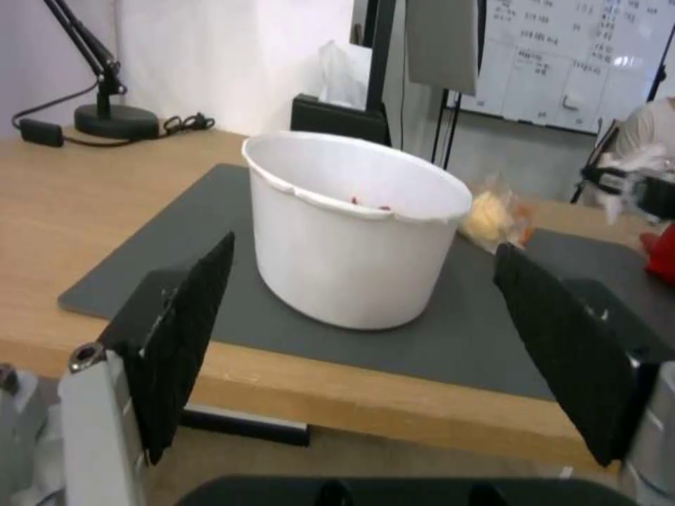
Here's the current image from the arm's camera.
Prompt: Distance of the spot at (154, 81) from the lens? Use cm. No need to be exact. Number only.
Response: 81

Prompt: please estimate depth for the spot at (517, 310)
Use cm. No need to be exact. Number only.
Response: 12

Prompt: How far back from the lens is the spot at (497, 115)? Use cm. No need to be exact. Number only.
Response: 287

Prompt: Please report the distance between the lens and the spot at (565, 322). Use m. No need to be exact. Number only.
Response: 0.09

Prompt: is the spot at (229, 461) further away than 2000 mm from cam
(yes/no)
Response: No

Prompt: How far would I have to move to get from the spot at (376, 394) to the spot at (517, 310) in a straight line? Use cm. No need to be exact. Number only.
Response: 15

